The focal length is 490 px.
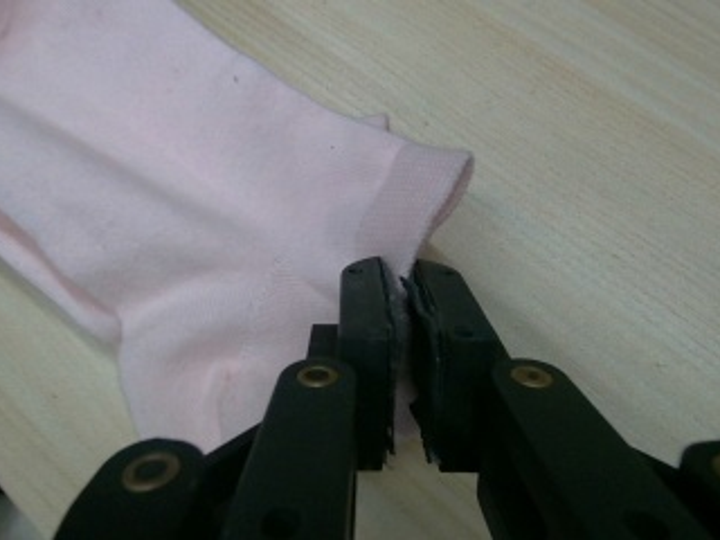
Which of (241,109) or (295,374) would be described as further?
(241,109)

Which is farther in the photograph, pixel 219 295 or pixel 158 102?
pixel 158 102

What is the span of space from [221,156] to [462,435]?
91 millimetres

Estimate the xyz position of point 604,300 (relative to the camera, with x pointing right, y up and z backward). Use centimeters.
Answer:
(6.2, -0.8, -12.5)

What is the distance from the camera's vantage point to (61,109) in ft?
0.467

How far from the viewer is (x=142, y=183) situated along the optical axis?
12.5 cm

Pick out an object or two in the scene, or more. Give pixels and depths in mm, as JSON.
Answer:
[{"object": "ribbed cuff", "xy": [408, 203], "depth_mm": 104}, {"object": "held sock", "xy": [160, 169], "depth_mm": 127}]

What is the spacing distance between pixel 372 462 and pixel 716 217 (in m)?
0.115

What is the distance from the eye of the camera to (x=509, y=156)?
0.451ft

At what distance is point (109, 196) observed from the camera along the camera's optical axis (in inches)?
4.88

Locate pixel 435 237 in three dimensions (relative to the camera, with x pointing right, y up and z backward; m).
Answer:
(0.020, 0.009, -0.133)

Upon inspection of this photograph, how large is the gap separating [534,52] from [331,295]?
0.101 m

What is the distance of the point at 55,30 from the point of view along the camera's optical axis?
0.479 ft

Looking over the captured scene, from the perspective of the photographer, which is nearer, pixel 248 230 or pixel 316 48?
pixel 248 230

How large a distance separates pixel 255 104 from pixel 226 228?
0.037 meters

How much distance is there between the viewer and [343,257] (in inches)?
4.09

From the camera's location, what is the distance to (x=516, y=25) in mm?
148

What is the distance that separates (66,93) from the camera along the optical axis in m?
0.144
